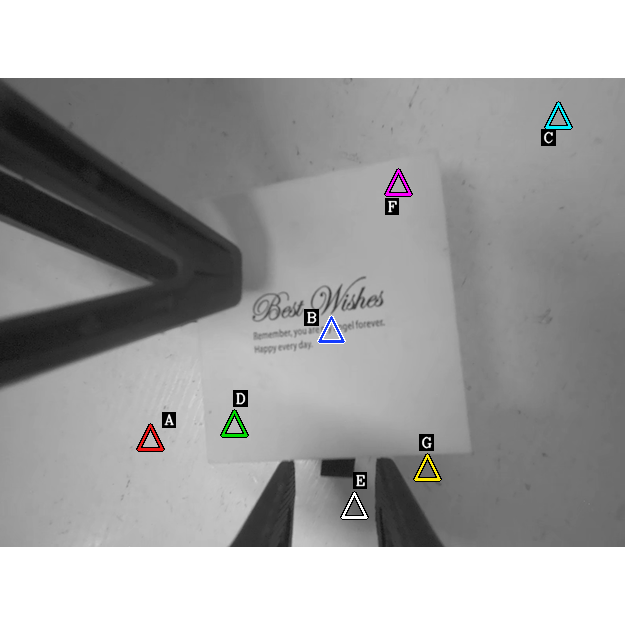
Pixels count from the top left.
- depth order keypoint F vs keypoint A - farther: Keypoint A.
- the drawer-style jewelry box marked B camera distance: 8.6 centimeters.
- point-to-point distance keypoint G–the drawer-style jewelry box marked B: 6.7 centimeters.
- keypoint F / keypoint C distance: 7.9 centimeters.
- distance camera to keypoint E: 10.8 centimeters.
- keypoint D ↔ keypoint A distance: 6.6 centimeters.
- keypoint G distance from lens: 10.4 centimeters.
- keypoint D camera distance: 8.8 centimeters.
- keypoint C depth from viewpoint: 10.6 centimeters.
